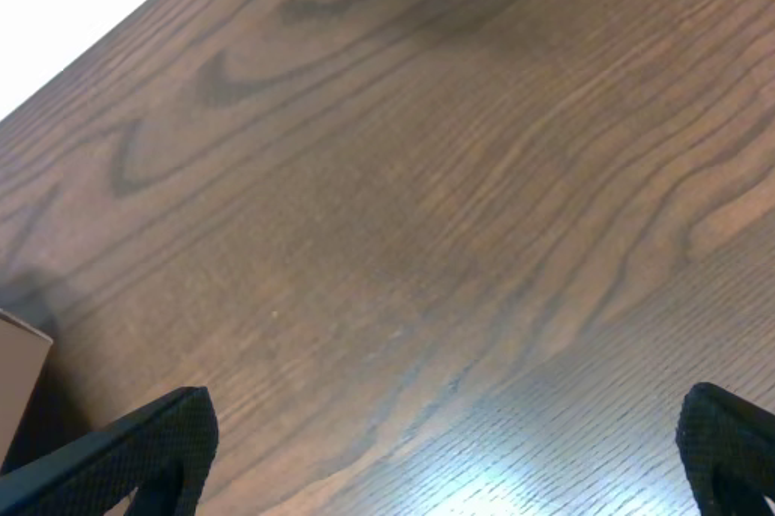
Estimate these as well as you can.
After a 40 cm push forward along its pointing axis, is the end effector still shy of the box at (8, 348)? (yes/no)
no

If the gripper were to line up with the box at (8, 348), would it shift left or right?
left

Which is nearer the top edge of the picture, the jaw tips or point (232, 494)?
the jaw tips

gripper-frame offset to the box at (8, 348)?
27.4 cm left, then 11.4 cm down, then 17.4 cm forward

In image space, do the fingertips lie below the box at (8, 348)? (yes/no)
yes

